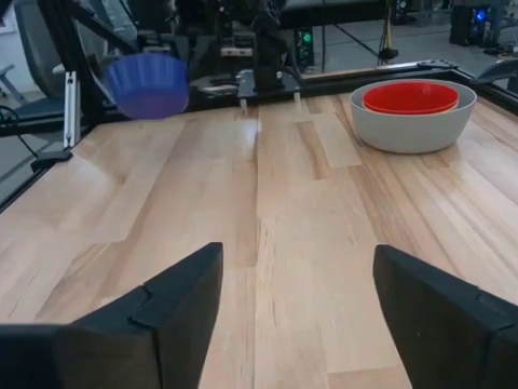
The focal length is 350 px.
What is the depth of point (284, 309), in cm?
26.8
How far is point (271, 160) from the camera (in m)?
0.482
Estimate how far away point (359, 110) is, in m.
0.460
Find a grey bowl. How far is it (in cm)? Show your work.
Position in the image: (410, 119)
Edges: (352, 116), (469, 116)
Size in the image = 469 − 352 = 117 px
Physical size ≈ 14.3 cm
Depth = focal length × physical size / size in the image = 350 × 14.3 / 117 = 42.8 cm
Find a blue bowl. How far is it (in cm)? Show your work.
Position in the image: (150, 83)
Edges: (107, 86), (188, 86)
Size in the image = 188 − 107 = 81 px
Physical size ≈ 10.2 cm
Depth = focal length × physical size / size in the image = 350 × 10.2 / 81 = 44.1 cm
